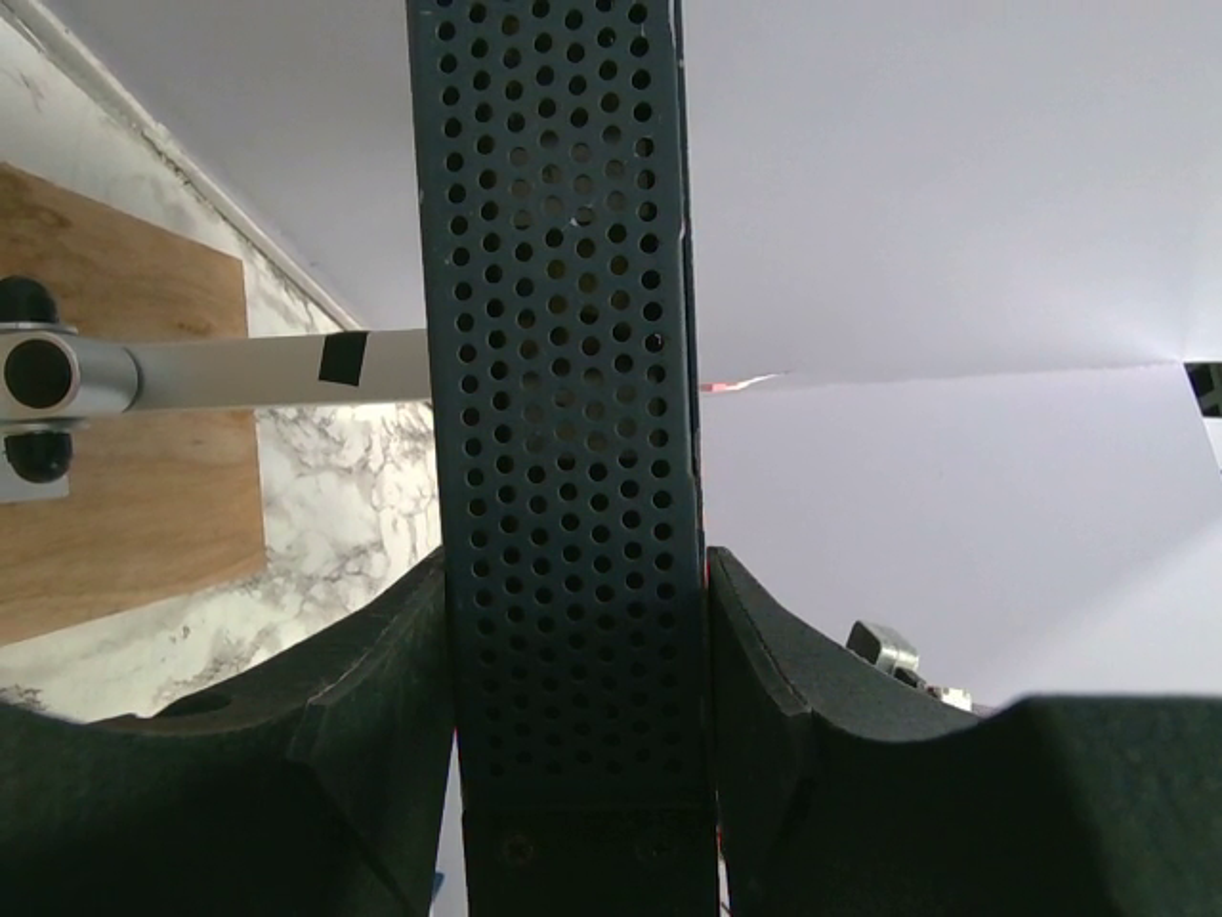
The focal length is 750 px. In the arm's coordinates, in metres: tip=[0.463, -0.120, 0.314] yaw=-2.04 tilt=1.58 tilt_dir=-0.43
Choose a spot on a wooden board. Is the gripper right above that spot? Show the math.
Wooden board: pixel (159, 520)
Where the gripper would land: left of the image
Gap right in the image ≈ 0.178 m
Gap up in the image ≈ 0.179 m
Image right, in the arm's axes = (cos(yaw), sin(yaw)) = (cos(-2.04), sin(-2.04)) = (-0.452, -0.892)
Image up, in the arm's axes = (-sin(yaw), cos(yaw)) = (0.892, -0.452)
Move = gap right · image right + gap up · image up = 0.178 · (-0.452, -0.892) + 0.179 · (0.892, -0.452) = (0.079, -0.240) m
Goal = tip + move = (0.463, -0.120) + (0.079, -0.240) = (0.542, -0.360) m
Length of the move = √(0.079² + (-0.240)²) = 0.253 m
Lined up (within 0.02 m)? 0.253 ≥ 0.02, so no
